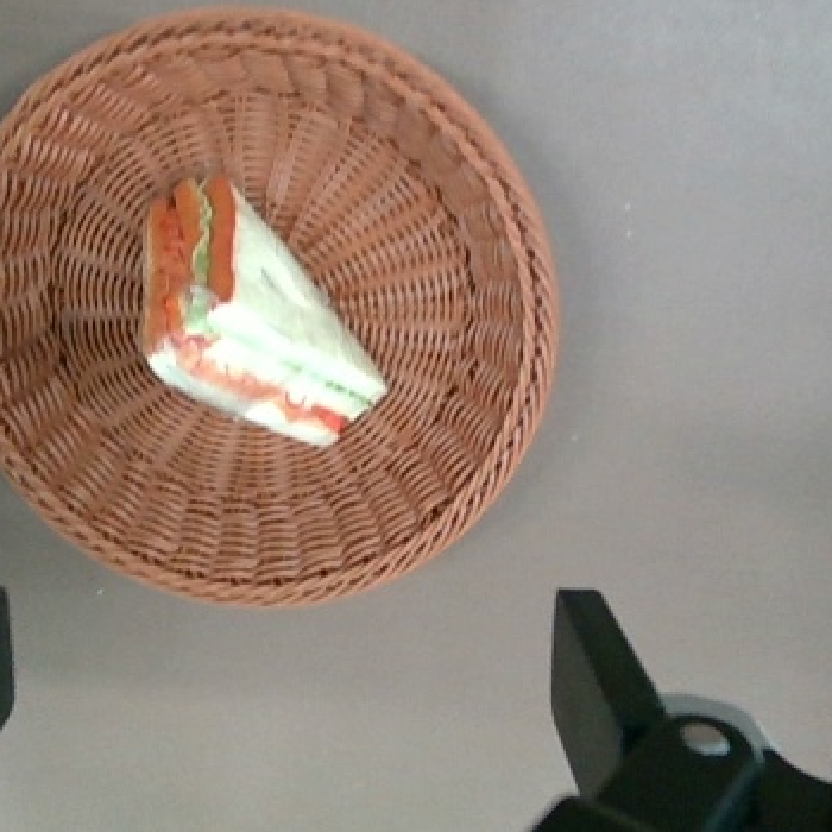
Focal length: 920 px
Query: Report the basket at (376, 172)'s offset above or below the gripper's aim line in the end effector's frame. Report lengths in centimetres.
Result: up: 6.8 centimetres
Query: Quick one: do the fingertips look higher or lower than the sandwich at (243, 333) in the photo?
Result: lower
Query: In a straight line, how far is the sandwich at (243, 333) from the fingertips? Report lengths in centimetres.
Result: ~20.9 centimetres
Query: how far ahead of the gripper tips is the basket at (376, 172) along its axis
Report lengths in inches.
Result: ~12.2 inches
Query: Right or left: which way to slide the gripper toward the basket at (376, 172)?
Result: right
